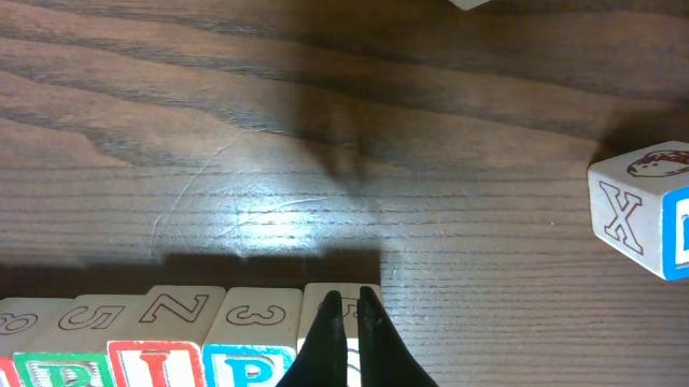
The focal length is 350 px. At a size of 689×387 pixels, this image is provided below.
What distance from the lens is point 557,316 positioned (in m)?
0.144

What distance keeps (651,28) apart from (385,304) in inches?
5.11

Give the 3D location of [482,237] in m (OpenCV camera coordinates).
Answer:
(0.054, 0.017, 0.132)

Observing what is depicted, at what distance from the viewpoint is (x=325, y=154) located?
0.397 feet

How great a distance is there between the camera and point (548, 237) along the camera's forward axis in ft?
0.434

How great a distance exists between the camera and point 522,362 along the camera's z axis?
0.152 m

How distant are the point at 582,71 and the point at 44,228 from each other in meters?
0.198

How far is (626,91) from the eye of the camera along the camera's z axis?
0.377 ft

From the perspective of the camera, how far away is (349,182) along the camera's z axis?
0.125 m

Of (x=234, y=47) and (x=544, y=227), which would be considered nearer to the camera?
(x=234, y=47)

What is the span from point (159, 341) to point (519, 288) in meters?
0.133

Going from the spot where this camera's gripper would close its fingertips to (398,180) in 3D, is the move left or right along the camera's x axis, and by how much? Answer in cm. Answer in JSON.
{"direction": "right", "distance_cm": 2.1}

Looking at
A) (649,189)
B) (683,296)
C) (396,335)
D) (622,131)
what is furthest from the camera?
(683,296)

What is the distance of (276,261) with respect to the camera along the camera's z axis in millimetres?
135

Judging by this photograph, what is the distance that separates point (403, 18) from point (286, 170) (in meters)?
0.062

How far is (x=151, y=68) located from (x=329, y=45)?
0.058m

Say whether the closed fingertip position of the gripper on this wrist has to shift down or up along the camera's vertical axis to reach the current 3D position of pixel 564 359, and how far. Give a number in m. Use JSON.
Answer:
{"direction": "down", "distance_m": 0.039}

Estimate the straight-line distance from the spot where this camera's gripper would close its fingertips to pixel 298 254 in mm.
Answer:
43

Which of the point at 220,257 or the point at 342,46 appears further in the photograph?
the point at 220,257

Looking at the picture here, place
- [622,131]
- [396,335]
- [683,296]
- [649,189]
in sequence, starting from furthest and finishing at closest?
[683,296]
[622,131]
[649,189]
[396,335]

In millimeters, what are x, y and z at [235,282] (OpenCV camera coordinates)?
(-42, 36, 137)

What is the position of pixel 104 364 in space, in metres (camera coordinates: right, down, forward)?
(-0.077, 0.056, 0.112)

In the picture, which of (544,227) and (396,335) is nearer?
(396,335)

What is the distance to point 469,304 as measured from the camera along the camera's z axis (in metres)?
0.142

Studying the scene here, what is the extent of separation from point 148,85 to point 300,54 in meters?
0.051

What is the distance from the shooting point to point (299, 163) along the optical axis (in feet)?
0.401

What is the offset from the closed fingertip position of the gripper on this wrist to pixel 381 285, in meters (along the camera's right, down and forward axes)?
(0.016, 0.002, 0.044)
